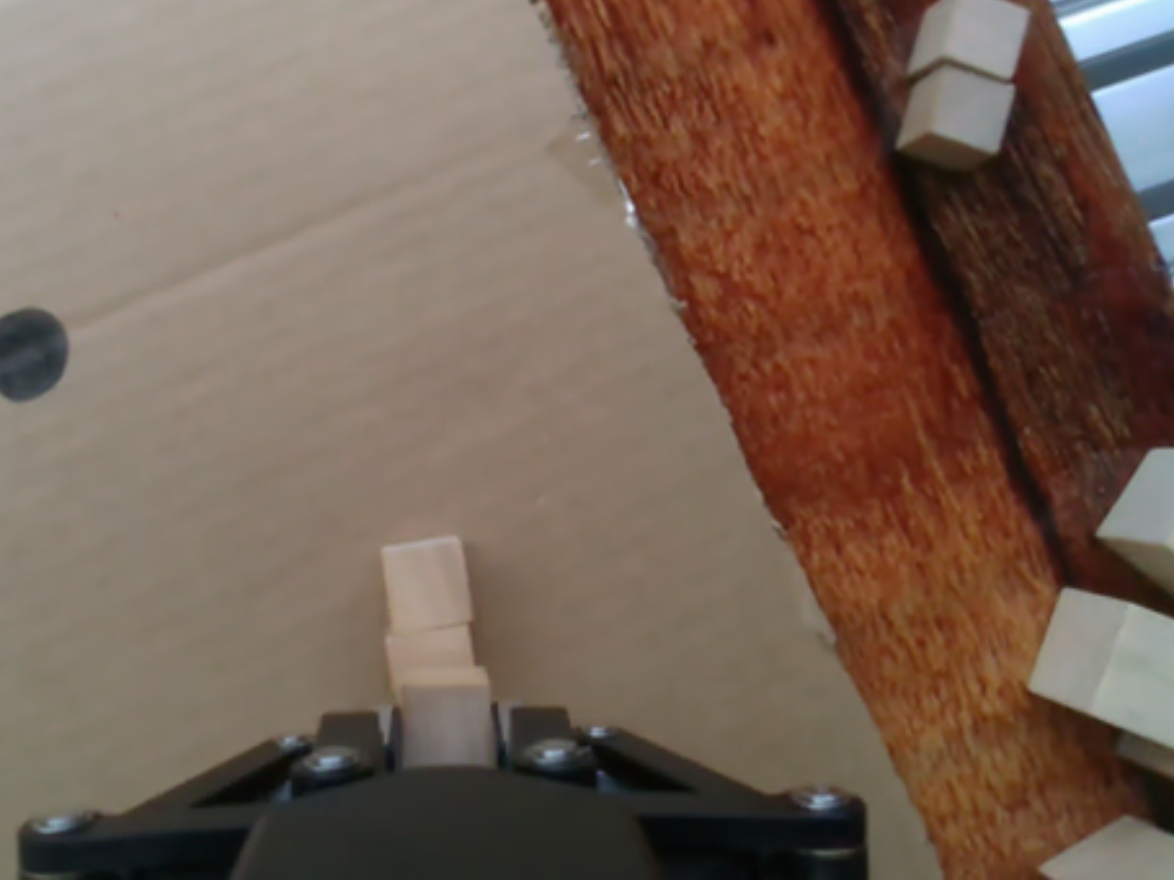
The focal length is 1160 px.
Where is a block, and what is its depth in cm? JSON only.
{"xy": [1131, 664], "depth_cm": 29.1}
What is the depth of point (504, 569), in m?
0.300
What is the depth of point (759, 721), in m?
0.306
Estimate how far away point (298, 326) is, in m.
0.298
